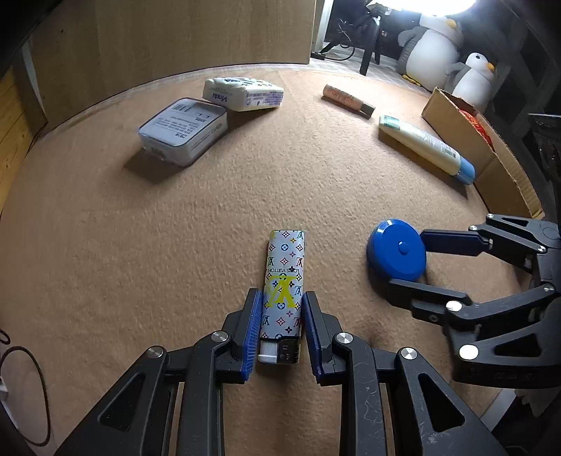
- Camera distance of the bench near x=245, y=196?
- 16.6 centimeters
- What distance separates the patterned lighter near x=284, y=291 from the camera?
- 12.5 centimeters
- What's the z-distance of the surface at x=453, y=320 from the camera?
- 7.1 centimeters
